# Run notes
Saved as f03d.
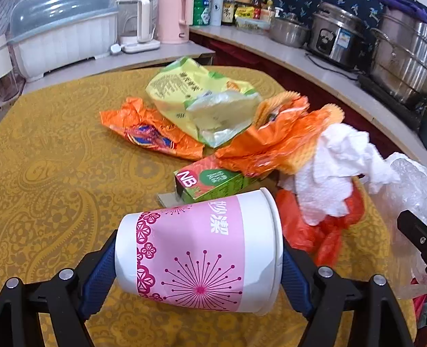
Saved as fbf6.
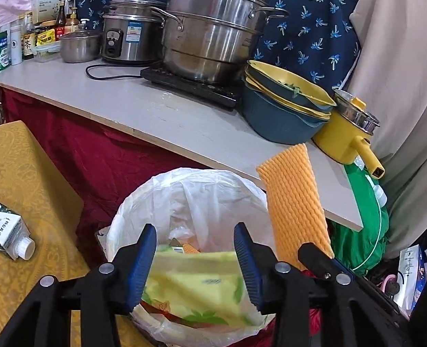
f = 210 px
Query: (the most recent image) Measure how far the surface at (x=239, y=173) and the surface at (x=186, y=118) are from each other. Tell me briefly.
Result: Around 179 mm.
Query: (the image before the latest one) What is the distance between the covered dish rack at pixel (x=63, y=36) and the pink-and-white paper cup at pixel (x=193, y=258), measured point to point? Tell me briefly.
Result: My estimate is 729 mm.
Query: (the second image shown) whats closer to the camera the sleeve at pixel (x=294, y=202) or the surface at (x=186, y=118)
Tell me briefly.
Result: The sleeve at pixel (x=294, y=202) is nearer.
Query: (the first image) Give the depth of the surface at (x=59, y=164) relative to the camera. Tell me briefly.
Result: Depth: 230 mm.
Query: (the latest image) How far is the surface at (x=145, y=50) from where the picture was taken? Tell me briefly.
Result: Looks like 627 mm.
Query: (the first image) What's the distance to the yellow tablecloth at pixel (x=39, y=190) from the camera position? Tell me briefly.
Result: I'd estimate 198 mm.
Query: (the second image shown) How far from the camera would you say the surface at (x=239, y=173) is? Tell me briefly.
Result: The camera is 356 mm from the surface at (x=239, y=173).
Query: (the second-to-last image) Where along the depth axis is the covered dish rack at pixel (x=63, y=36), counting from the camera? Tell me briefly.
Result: The depth is 426 mm.
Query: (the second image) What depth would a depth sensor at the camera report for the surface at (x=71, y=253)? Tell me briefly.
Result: Approximately 202 mm.
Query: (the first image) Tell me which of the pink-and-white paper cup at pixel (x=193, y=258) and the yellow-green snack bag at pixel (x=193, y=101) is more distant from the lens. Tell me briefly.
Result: The yellow-green snack bag, it's more distant.
